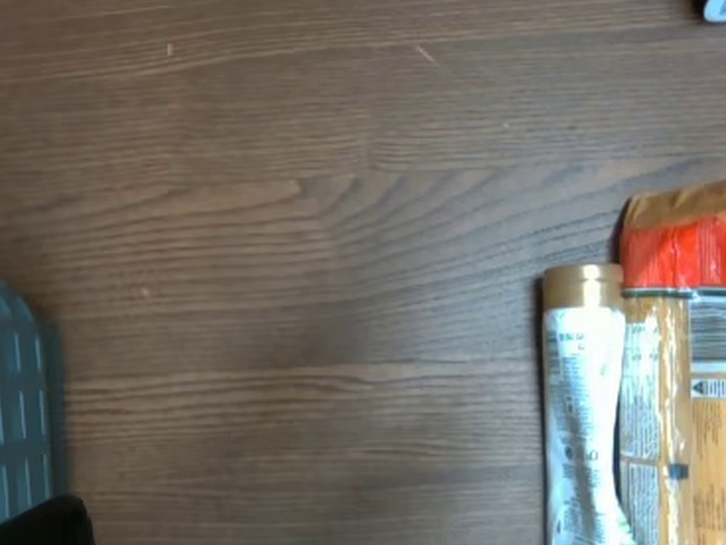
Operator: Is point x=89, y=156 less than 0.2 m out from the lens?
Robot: No.
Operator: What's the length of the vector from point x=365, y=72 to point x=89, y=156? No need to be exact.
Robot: About 0.19 m.
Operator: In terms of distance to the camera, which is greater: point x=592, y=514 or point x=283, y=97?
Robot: Point x=283, y=97.
